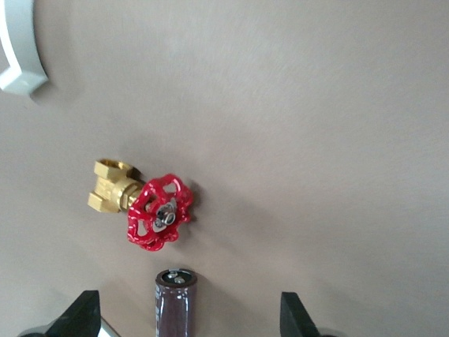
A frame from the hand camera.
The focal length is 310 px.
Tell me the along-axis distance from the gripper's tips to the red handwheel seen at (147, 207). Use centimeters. Close to 2.4 centimeters.
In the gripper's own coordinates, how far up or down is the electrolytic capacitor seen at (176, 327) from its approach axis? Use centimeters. It's 3.6 centimeters down.
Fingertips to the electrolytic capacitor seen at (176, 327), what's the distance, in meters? Estimated at 0.060 meters.
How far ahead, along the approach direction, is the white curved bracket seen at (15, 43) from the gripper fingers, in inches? Approximately 2.7 inches.
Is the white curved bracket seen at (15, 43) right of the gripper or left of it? Should be left.
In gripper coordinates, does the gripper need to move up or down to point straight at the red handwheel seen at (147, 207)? You'd move up.
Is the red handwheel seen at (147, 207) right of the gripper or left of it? Going by the photo, left.
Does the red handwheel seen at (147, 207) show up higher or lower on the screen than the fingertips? The red handwheel seen at (147, 207) is higher in the picture.
